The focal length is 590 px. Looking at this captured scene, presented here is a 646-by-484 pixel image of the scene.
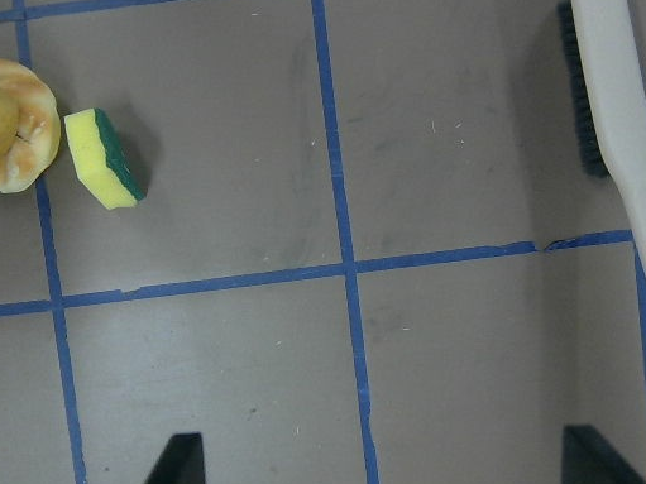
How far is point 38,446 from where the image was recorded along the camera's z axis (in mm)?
502

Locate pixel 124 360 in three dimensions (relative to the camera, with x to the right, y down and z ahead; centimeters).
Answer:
(-16.6, 9.9, 49.5)

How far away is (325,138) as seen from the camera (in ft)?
1.56

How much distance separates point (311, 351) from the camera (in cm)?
48.9

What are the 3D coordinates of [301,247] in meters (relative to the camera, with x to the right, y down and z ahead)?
(-0.018, 0.004, 0.484)

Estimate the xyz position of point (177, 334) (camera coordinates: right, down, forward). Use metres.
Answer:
(-0.121, 0.077, 0.492)

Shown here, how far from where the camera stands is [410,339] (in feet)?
1.59

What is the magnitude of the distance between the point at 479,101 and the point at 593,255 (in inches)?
6.17

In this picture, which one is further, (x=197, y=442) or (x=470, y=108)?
(x=470, y=108)

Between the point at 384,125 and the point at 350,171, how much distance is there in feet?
0.15

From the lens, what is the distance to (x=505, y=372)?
485 mm

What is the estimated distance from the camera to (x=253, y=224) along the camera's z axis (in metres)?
0.48

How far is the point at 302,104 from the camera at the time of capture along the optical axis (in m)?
0.48

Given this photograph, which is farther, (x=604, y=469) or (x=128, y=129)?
(x=128, y=129)

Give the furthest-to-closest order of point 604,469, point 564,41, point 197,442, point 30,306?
point 30,306 → point 564,41 → point 197,442 → point 604,469

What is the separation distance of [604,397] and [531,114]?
0.793 ft

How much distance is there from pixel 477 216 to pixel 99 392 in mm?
347

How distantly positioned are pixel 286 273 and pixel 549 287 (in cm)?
21.6

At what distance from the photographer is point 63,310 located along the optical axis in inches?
19.46

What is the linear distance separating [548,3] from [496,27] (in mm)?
46

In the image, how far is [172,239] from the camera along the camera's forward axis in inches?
19.20

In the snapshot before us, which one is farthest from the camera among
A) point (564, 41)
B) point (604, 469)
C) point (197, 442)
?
point (564, 41)
